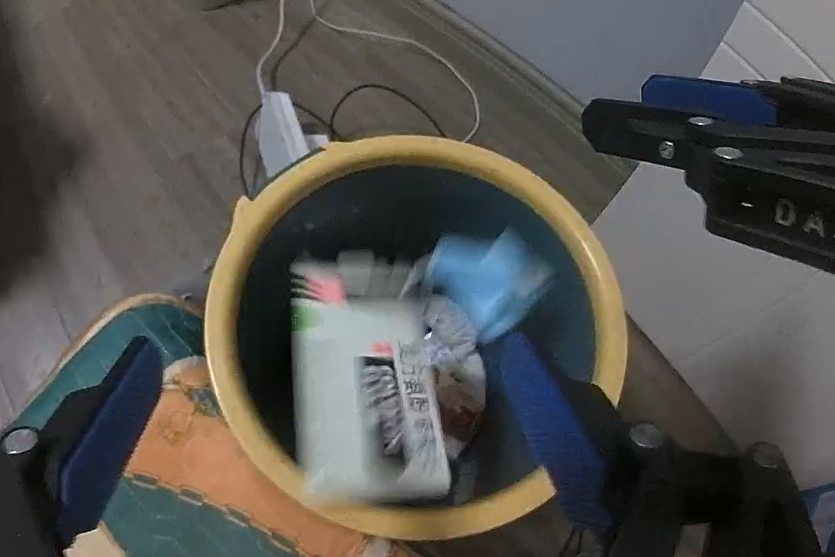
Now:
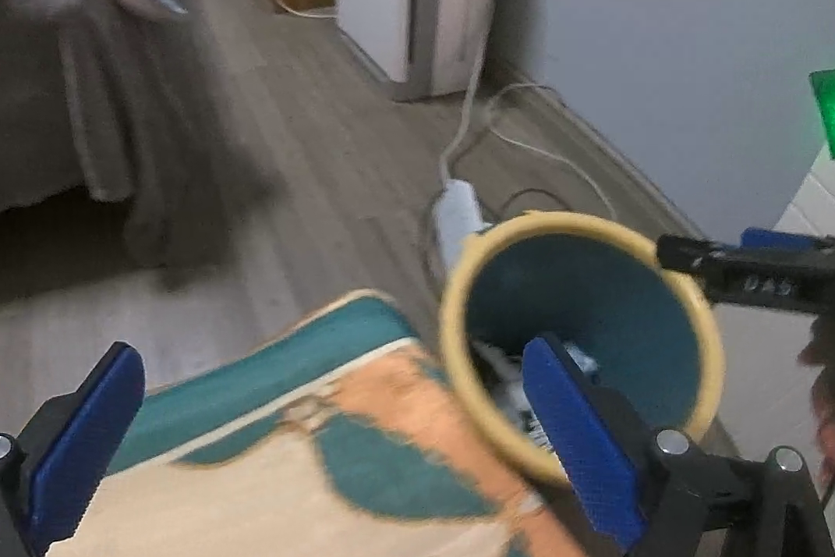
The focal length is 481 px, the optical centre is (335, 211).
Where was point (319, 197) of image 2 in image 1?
[128, 146]
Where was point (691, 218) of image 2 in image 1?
[563, 86]
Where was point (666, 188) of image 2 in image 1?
[533, 56]
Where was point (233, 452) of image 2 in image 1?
hidden
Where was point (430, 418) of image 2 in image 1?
[222, 469]
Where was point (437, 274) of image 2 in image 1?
hidden
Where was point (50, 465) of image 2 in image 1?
on the gripper
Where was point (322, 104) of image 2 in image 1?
[127, 33]
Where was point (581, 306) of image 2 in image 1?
[429, 241]
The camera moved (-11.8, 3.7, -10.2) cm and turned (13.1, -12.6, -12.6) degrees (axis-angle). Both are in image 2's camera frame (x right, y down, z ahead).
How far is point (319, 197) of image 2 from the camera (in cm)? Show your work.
Match in image 1: (128, 146)
Lens distortion: too large to triangulate
Depth by eye ~ 83.8 cm
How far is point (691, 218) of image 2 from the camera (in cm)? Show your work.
Match in image 1: (563, 86)
Lens distortion: too large to triangulate
Depth by eye ~ 66.0 cm
